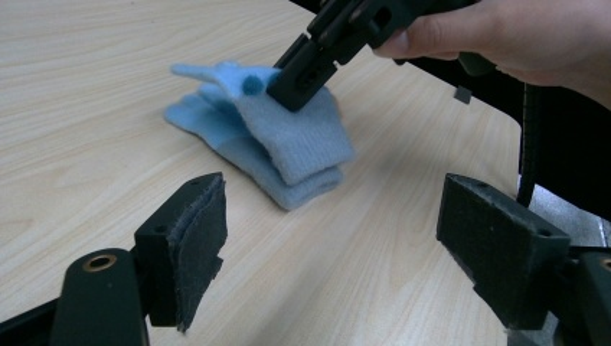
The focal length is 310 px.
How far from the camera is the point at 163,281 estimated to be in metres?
0.067

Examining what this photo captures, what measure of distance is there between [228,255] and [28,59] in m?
0.217

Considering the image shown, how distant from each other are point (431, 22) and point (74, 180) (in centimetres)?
20.8

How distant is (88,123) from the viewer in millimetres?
204

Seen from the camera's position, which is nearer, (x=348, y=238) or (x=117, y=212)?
(x=117, y=212)

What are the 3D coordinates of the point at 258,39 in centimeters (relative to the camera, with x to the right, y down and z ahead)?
(-5.5, -15.6, 36.3)

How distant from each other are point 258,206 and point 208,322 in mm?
73

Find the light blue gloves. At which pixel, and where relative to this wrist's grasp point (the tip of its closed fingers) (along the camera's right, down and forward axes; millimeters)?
(288, 142), offset (-19, -26, 72)

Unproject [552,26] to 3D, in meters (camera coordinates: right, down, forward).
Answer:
(0.125, -0.074, 0.158)

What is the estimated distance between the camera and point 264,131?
185mm

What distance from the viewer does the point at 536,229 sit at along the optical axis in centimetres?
6.7

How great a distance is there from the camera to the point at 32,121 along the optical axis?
192mm

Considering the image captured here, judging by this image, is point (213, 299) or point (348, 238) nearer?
point (213, 299)

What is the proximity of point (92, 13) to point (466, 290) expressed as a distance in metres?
0.395

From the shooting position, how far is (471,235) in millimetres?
85

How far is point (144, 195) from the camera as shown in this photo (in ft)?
0.586

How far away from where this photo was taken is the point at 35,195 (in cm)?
16.1

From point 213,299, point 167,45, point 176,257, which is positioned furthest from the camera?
point 167,45
